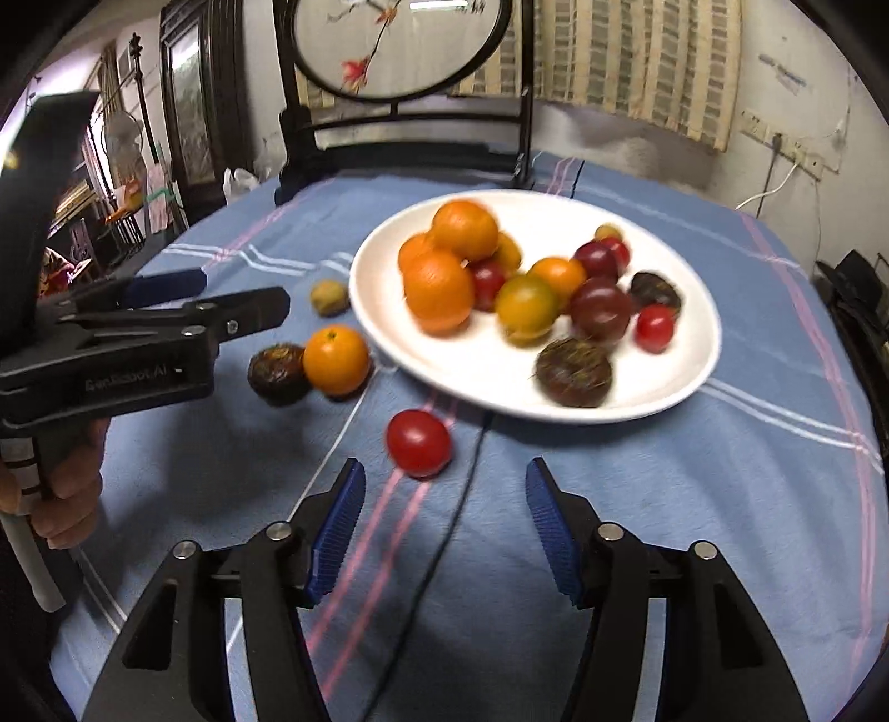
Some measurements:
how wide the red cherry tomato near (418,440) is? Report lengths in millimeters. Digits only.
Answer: 31
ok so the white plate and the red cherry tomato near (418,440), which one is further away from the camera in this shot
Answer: white plate
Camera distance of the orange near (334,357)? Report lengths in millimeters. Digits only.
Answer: 166
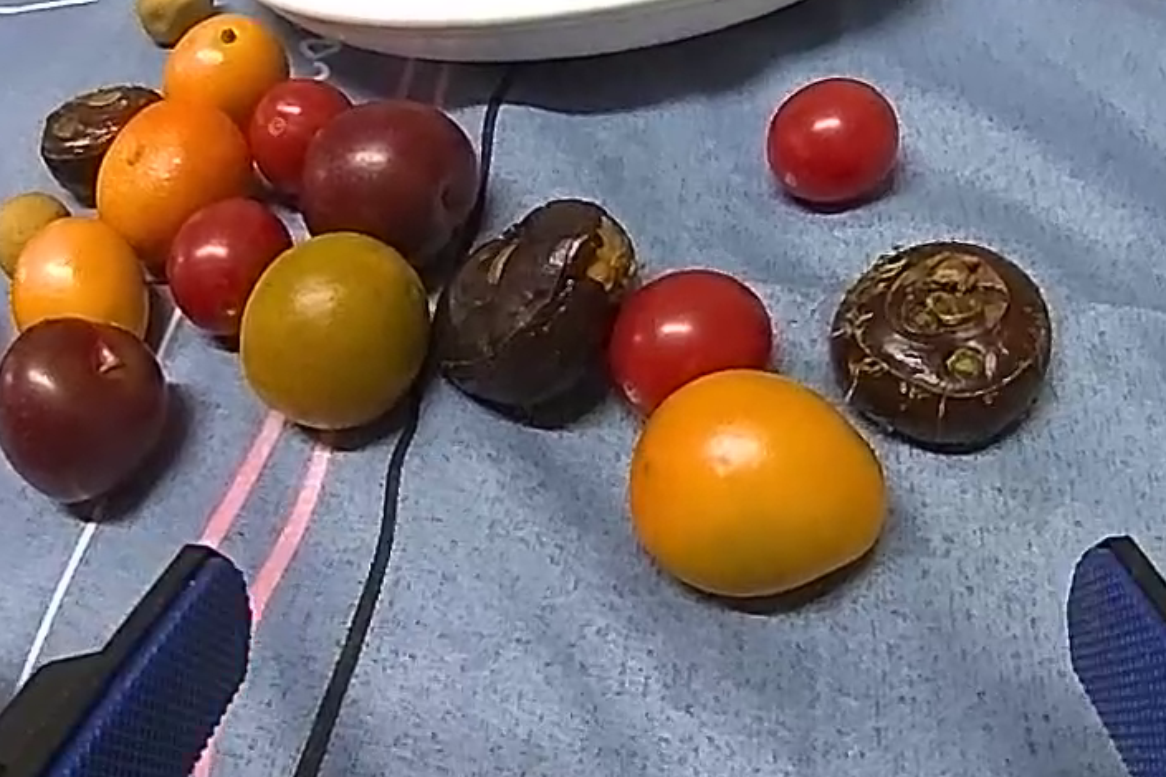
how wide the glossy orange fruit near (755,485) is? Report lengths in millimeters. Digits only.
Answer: 38
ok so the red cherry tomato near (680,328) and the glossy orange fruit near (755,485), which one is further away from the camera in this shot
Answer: red cherry tomato
